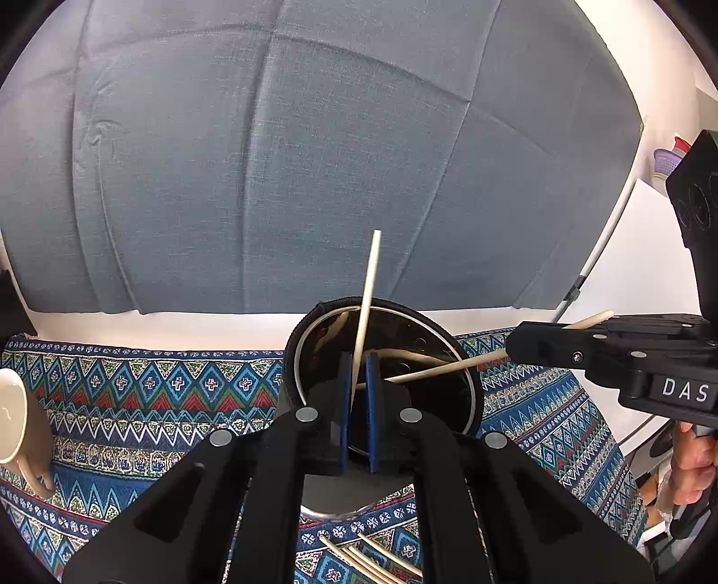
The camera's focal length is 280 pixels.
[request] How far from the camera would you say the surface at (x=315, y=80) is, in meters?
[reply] 0.181
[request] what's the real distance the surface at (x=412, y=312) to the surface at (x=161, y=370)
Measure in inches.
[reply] 10.3
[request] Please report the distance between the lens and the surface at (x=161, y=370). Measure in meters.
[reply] 0.233
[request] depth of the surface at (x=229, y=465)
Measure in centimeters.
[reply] 5.6
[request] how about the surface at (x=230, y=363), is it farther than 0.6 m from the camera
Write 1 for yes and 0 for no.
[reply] 0
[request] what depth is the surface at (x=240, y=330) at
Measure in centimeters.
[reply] 31.9
